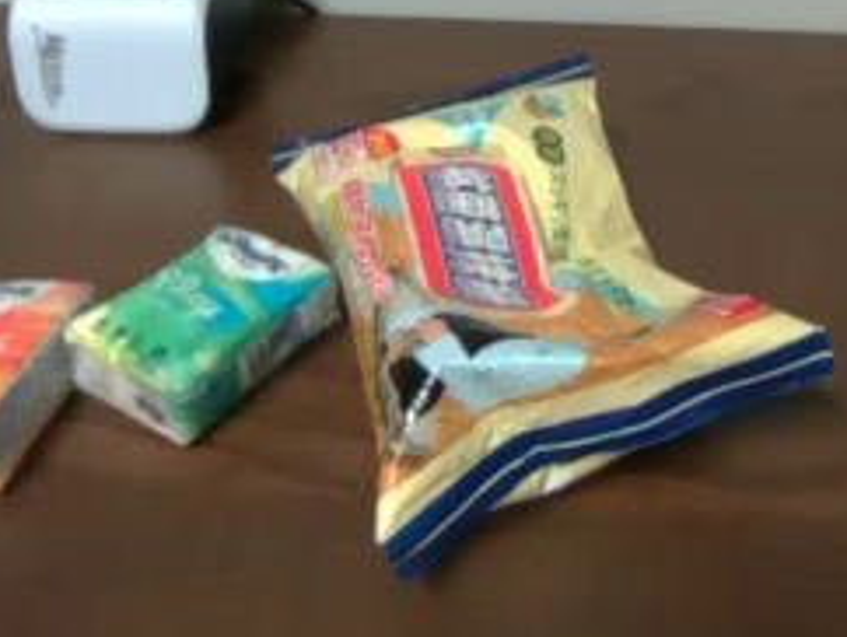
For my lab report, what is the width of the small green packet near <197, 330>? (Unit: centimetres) 4.5 cm
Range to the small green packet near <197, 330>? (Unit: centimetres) 33.9 cm
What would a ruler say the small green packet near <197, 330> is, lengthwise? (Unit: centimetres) 7.3 cm
